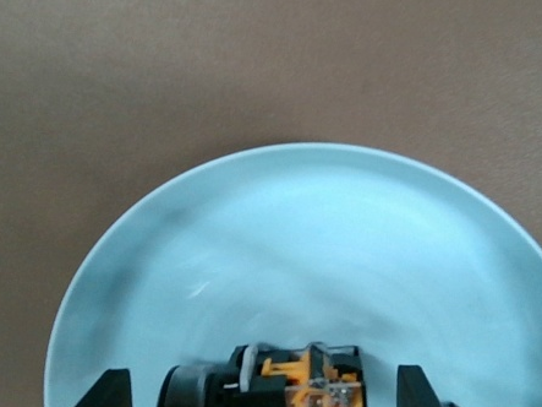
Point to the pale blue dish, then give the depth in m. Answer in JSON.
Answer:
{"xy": [329, 229], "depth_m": 0.161}

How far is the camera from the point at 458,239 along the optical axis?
0.508 ft

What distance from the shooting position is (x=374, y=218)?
6.23 inches

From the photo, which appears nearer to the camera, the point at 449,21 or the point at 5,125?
the point at 449,21

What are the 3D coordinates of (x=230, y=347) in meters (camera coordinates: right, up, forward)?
(-0.014, -0.052, 0.173)

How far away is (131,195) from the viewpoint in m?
0.170

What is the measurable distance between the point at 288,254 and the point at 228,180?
1.30 inches

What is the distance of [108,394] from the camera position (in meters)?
0.138

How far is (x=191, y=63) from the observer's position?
16.1 centimetres

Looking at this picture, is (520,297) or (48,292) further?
(48,292)

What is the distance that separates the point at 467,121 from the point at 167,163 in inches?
4.05

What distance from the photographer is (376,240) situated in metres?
0.160

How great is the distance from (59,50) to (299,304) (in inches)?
4.75

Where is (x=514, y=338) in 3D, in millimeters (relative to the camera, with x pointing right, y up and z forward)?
(83, -46, 157)

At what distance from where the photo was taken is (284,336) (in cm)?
17.0

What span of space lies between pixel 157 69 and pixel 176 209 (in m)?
0.048

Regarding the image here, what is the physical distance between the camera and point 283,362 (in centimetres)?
16.1

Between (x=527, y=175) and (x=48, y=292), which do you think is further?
(x=48, y=292)
